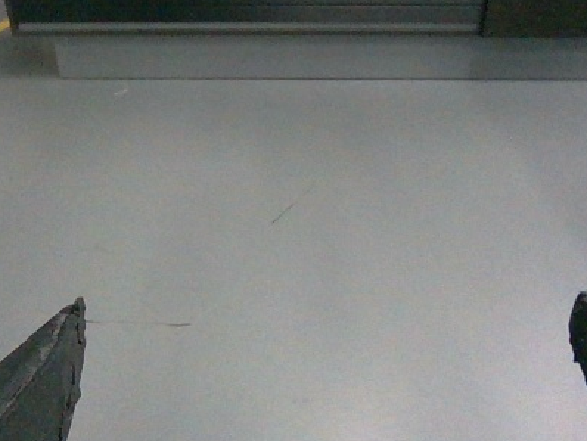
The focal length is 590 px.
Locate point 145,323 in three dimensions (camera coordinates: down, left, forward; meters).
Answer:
(0.160, 0.231, 0.924)

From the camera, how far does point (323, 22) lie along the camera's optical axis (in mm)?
1606

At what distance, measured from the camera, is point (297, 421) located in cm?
78.9

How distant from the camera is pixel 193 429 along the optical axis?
2.537ft

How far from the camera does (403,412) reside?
0.805m

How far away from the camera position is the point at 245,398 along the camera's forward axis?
2.675ft

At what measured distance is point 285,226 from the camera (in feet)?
3.780

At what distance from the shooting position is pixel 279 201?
1226 millimetres

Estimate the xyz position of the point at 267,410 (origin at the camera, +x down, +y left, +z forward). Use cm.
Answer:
(25.2, 3.5, 80.1)

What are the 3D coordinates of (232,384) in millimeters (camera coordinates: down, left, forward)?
(227, 85, 833)

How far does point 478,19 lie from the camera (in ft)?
5.222

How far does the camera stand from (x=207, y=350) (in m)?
0.884
